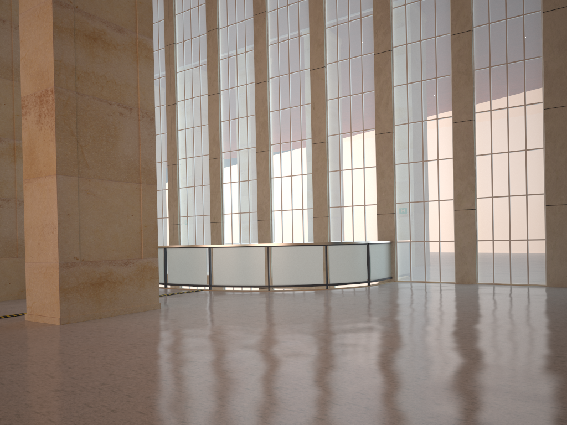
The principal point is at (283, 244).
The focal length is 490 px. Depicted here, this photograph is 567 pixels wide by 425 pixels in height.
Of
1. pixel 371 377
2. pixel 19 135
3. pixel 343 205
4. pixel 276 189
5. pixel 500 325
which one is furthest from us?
pixel 276 189

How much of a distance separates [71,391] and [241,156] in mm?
20733

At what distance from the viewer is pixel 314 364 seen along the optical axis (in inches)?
288

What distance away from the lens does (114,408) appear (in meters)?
5.57

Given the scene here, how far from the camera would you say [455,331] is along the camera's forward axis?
9.65m

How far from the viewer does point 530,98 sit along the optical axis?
1817 cm

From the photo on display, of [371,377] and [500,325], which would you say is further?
[500,325]

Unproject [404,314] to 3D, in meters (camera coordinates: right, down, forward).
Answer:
(2.97, 1.71, 12.04)

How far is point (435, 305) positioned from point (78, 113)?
1048 cm

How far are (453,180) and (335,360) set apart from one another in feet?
46.6

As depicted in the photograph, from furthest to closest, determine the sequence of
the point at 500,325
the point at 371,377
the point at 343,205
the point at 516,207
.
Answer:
1. the point at 343,205
2. the point at 516,207
3. the point at 500,325
4. the point at 371,377

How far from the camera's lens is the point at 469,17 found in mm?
19194

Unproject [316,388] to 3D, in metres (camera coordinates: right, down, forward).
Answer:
(0.41, 1.81, 6.14)

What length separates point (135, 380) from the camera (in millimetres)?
6684

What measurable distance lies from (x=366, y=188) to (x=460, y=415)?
1746 centimetres

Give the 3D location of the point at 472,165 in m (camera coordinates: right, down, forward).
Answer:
(7.40, -3.10, 19.24)

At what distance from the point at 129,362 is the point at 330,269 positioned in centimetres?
1160

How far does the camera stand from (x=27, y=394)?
20.1 feet

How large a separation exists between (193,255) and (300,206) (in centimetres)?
673

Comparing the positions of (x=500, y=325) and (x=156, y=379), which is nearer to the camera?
(x=156, y=379)

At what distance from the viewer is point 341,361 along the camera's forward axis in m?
7.48

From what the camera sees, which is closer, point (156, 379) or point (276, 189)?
point (156, 379)

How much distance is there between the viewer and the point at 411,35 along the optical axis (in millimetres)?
20657
